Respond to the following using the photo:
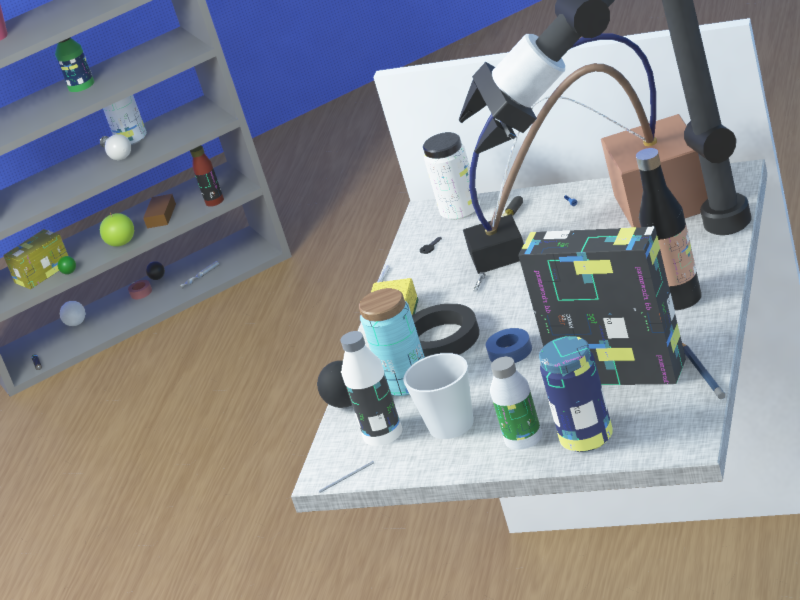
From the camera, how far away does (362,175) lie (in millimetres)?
5079

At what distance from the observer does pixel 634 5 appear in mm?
5480

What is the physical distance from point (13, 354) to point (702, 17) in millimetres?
1893

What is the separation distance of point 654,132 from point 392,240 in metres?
1.713

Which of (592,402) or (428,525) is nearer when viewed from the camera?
(592,402)

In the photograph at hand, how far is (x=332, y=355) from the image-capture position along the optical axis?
4.432 m

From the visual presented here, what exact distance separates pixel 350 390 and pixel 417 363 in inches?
3.79

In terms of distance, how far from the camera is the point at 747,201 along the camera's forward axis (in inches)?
120.28

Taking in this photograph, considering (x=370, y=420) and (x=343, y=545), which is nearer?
(x=370, y=420)

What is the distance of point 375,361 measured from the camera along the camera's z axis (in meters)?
2.791

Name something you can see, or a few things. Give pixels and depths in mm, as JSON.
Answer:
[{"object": "bottle", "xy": [369, 392], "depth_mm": 2793}]

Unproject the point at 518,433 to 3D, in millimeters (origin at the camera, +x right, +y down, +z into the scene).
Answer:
(151, 170, 2733)

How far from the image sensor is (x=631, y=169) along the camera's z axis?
3.071 m

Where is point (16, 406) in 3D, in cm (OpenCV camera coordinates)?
(-82.3, 22.8, 459.3)

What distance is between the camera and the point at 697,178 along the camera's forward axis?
3.093 m

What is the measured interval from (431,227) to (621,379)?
592 millimetres

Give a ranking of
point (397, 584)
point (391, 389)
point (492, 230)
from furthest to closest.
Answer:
point (397, 584), point (492, 230), point (391, 389)

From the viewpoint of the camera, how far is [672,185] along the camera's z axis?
3.092 m
